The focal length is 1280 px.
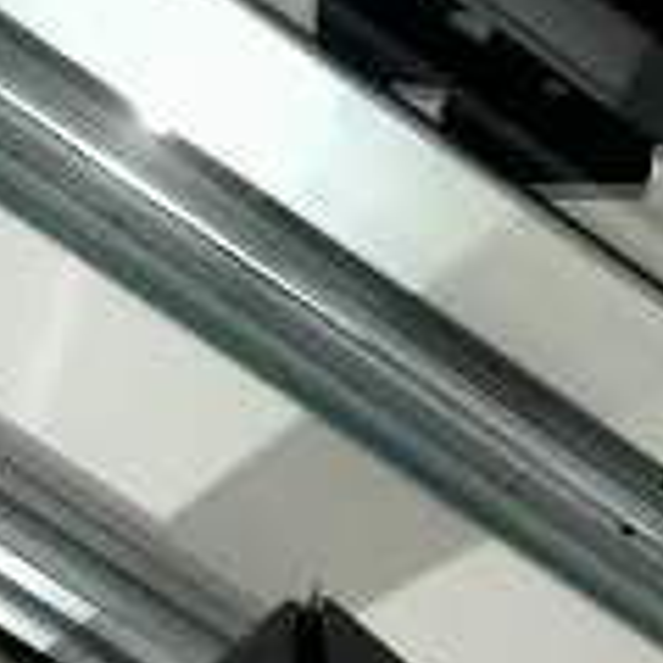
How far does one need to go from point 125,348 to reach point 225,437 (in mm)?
25

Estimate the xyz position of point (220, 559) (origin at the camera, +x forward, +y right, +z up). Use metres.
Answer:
(0.252, -0.022, -0.046)

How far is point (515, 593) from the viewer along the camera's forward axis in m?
0.247

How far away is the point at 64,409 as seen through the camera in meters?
0.241

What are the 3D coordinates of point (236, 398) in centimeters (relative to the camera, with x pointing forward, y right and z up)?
(23.5, -1.7, -1.2)

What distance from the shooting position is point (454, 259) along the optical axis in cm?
22.0

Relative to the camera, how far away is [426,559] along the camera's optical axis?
0.805 feet

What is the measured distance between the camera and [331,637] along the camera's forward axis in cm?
14.8

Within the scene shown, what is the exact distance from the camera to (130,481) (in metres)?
0.246

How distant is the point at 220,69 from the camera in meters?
0.209

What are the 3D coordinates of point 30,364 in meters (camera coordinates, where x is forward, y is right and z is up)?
(0.238, -0.057, -0.006)

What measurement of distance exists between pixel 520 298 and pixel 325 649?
3.67 inches

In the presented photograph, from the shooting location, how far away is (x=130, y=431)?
242mm

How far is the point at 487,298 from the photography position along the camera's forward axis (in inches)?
8.77
